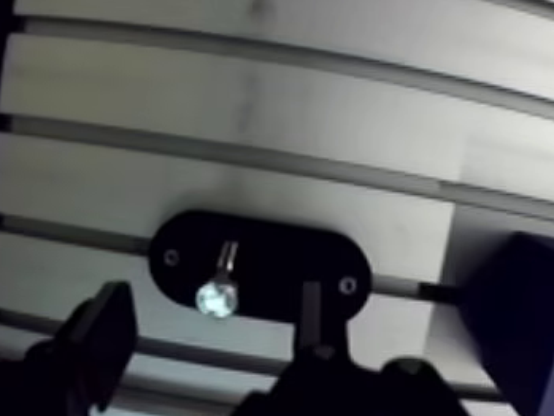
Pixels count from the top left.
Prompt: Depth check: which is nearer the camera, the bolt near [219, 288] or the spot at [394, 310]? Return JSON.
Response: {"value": "bolt near [219, 288]"}

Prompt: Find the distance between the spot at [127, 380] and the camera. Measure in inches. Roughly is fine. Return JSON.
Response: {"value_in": 12}

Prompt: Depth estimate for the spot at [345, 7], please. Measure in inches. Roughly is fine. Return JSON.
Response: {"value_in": 11}

